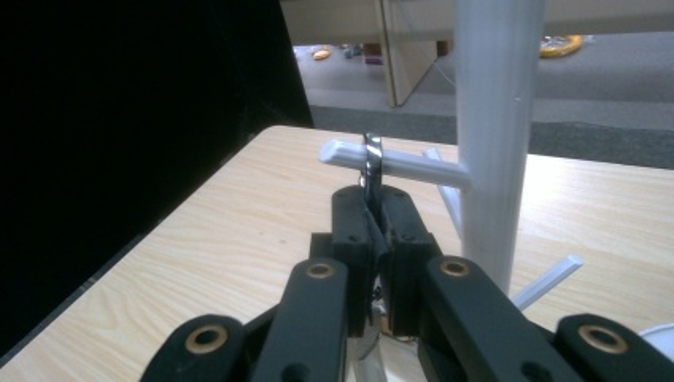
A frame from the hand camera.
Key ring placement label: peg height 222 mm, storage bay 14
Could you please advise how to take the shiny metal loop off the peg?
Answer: Slide it gently off the peg's free end.
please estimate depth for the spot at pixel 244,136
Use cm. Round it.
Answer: The camera is 122 cm from the spot at pixel 244,136.
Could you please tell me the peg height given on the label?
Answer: The peg height on the label is 222 mm.
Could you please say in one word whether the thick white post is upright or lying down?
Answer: Upright
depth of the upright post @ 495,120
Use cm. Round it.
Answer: That's 10 cm.
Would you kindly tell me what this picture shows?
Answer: A black gripper holds a shiny metal loop around a peg on a white stand, with a light wooden table beneath.
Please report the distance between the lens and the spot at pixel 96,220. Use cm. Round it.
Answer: Looks like 85 cm.
